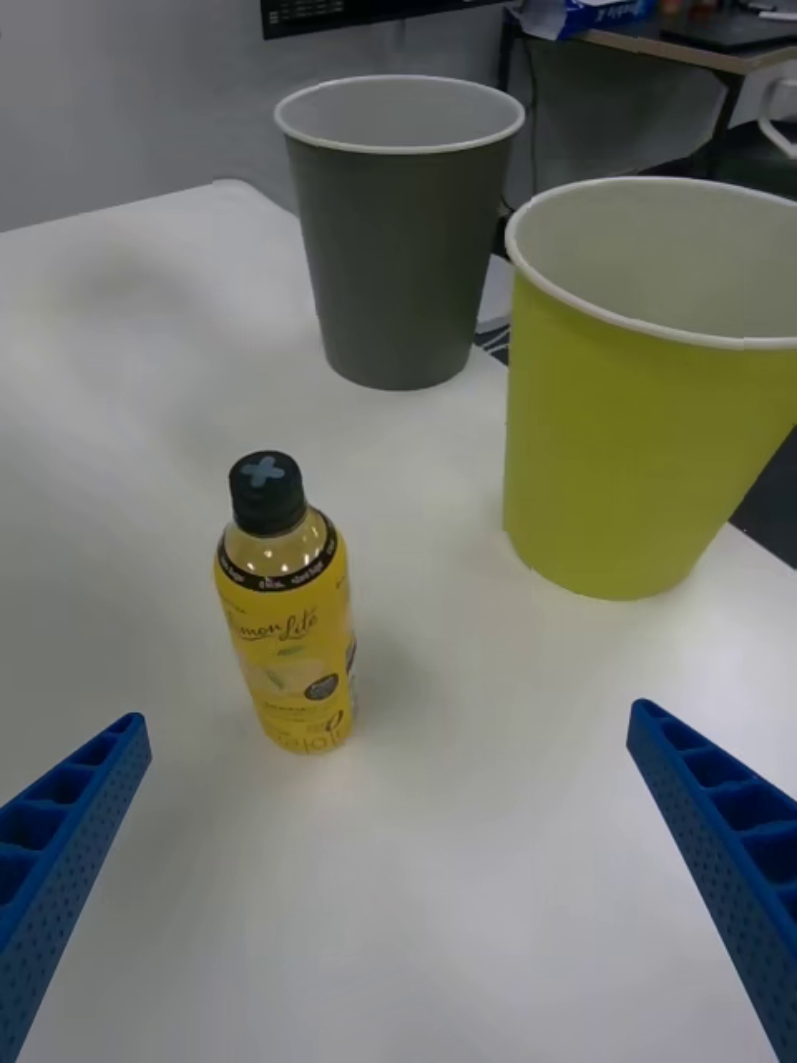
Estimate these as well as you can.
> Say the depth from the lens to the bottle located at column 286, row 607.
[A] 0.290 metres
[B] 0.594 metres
[A]
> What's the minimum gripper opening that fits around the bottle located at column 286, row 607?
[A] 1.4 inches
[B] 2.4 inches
[B]
